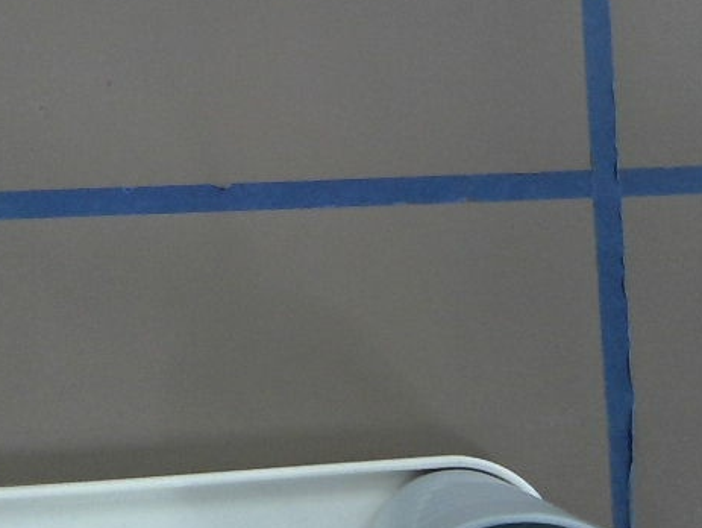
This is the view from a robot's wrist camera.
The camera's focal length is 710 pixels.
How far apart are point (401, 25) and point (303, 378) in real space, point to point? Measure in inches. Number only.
5

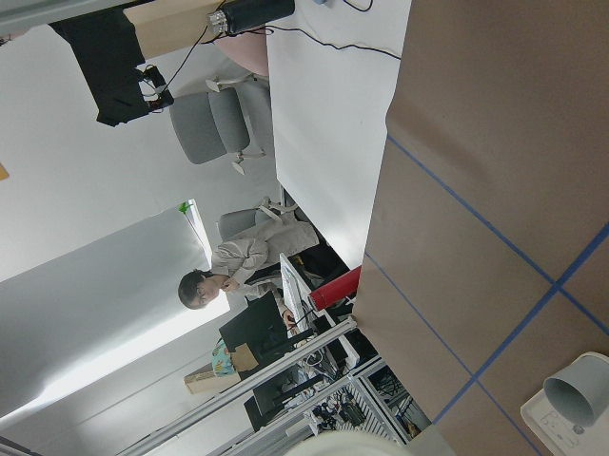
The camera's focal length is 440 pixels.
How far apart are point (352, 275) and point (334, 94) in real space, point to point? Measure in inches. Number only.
22

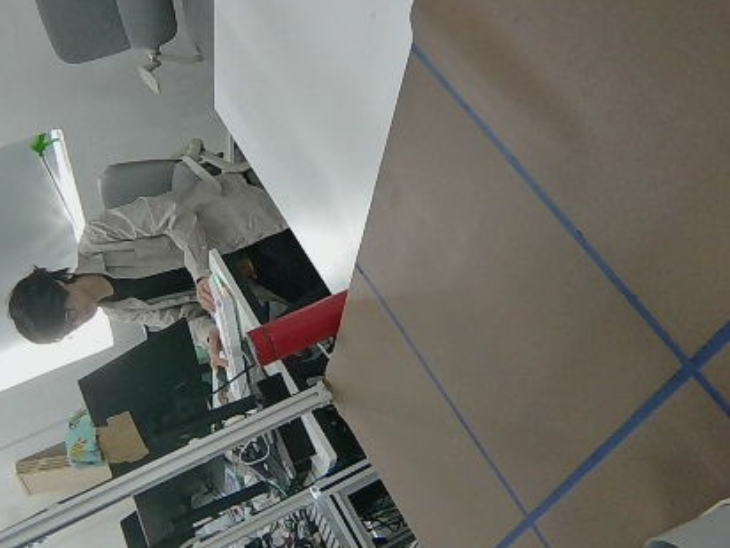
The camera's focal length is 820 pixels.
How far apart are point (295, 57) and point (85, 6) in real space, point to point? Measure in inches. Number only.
65

